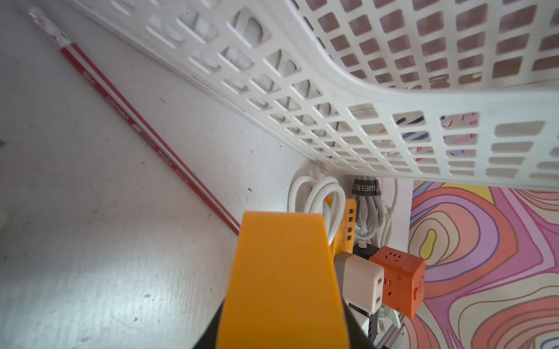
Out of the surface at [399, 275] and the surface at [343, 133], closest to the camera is the surface at [343, 133].
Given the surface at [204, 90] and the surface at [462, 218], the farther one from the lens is the surface at [462, 218].
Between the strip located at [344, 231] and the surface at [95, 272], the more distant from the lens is the strip located at [344, 231].
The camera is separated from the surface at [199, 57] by 4.2 in.
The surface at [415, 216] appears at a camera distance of 25.4 in.
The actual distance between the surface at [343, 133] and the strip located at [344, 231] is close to 5.3 in.
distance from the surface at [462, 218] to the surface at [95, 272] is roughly 30.7 in
